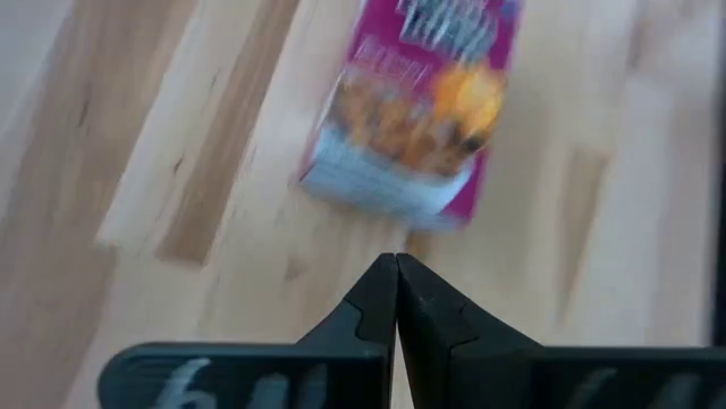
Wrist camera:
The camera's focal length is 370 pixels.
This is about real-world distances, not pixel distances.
Estimate the distance that separates the point at column 251, row 336 and the point at column 599, row 224. 8.9 in
does the point at column 525, row 134 exceed 20 in in distance from the camera
Answer yes or no. No
Find which of the point at column 584, row 18 and the point at column 286, row 119 lies farther from the camera. The point at column 584, row 18
How far does the camera sit from the point at column 599, row 224? 9.6 in
Find the distance between the point at column 188, row 23 and the camera. 7.0 in
